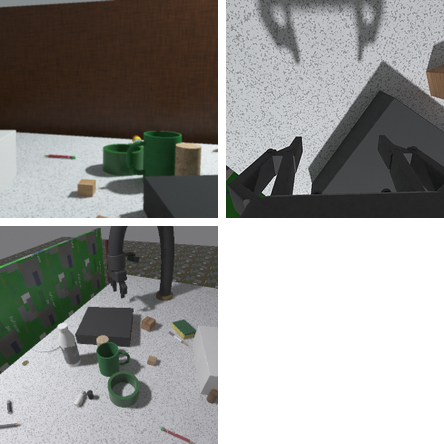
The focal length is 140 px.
<question>What is the distance between the camera and the spot at pixel (321, 82)? Roughly is fine. Don't use digits.</question>
<answer>twenty-two centimetres</answer>
<question>Compared with the spot at pixel (297, 180), is the box at pixel (362, 153) closer to the camera? Write 1 for yes and 0 for no.</question>
<answer>1</answer>
<question>Identify the one closer to the camera: the spot at pixel (232, 126) or the spot at pixel (230, 1).</question>
<answer>the spot at pixel (230, 1)</answer>
<question>Looking at this photo, is the spot at pixel (229, 205) or the spot at pixel (434, 67) farther from where the picture was taken?</question>
<answer>the spot at pixel (229, 205)</answer>
<question>Tell me the distance between the camera and the spot at pixel (311, 31). Roughly is fine. Don't use digits.</question>
<answer>twenty centimetres</answer>
<question>Determine the distance from the box at pixel (362, 153) to the spot at pixel (297, 180). Roughly is fine. Don't use digits.</question>
<answer>fifteen centimetres</answer>
<question>Could you work out the distance between the spot at pixel (232, 126) and the spot at pixel (311, 31)? Roughly is fine. Don't use digits.</question>
<answer>nineteen centimetres</answer>
